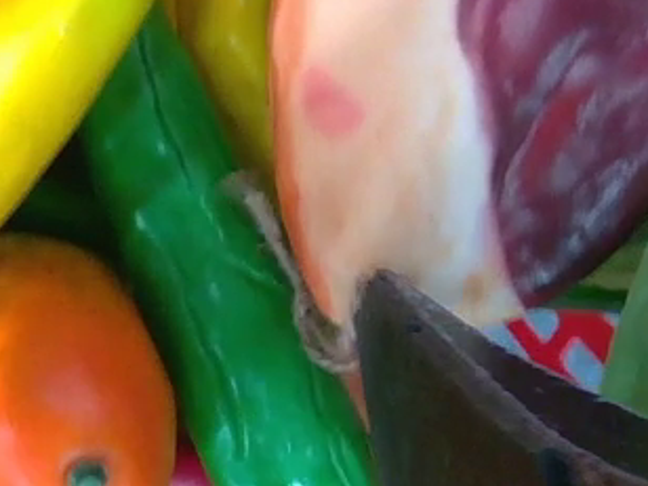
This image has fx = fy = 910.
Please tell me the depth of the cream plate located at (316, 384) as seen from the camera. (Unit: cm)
This image doesn't seem to have a cream plate in it.
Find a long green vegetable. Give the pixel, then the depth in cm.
(215, 312), 18.5 centimeters
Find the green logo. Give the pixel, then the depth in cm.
I can't see the green logo here.
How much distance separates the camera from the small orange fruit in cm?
It's about 16.2 centimeters away.
